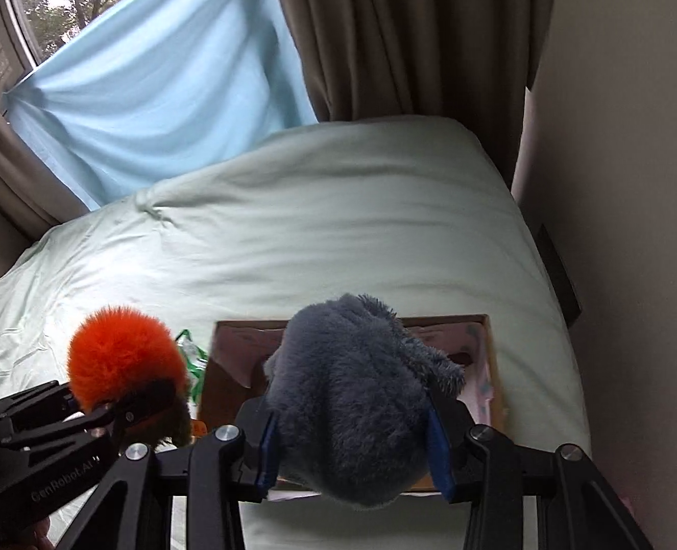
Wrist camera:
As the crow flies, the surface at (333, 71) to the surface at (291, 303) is 20 inches.
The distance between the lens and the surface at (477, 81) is 25 inches.
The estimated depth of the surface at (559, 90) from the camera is 17 inches.
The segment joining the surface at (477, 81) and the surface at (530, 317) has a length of 24 inches.
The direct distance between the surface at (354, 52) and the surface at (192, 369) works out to 27 inches.
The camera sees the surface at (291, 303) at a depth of 19 inches.
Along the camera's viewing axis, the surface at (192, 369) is 16 inches out.
